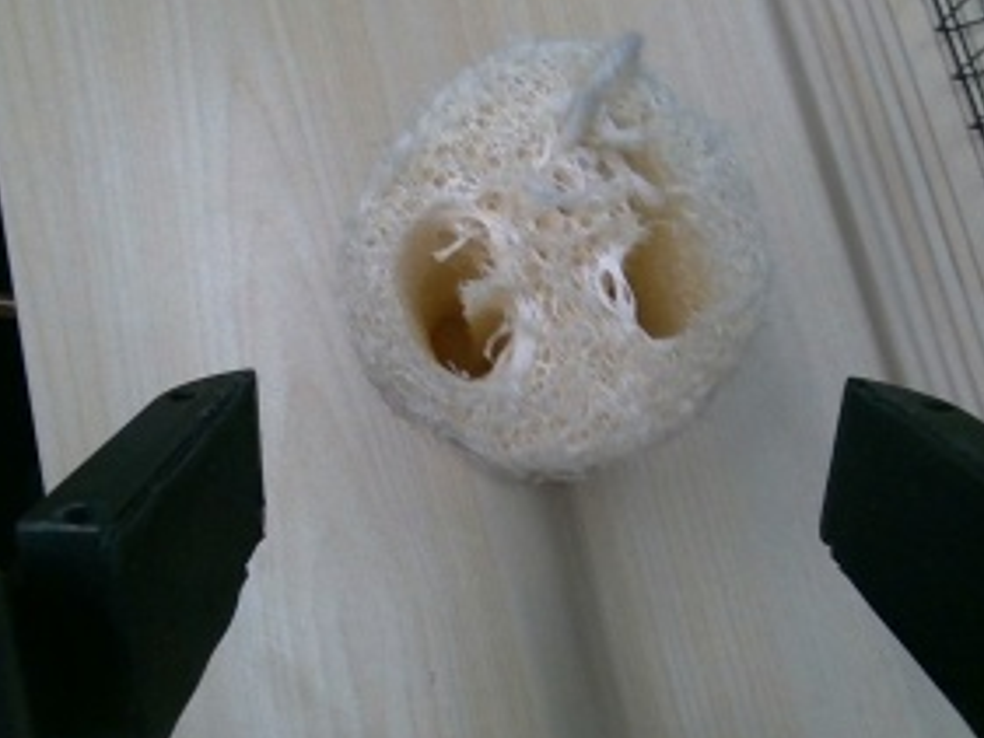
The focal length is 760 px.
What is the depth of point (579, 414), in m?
0.107
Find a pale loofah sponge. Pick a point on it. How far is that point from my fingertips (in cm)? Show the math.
Where the fingertips would meet: pixel (528, 400), depth ≈ 11.2 cm
Pale loofah sponge: pixel (558, 264), depth ≈ 10.7 cm
Ahead = object depth - fingertip depth = 10.7 - 11.2 = -0.5 cm
Right of the fingertips ≈ 0.4 cm
Down from the fingertips ≈ -1.9 cm
Total distance = sqrt(ahead^2 + right^2 + down^2) = sqrt((-0.5)^2 + 0.4^2 + (-1.9)^2) = 2.0 cm
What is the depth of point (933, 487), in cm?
7.8
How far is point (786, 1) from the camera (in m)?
0.194
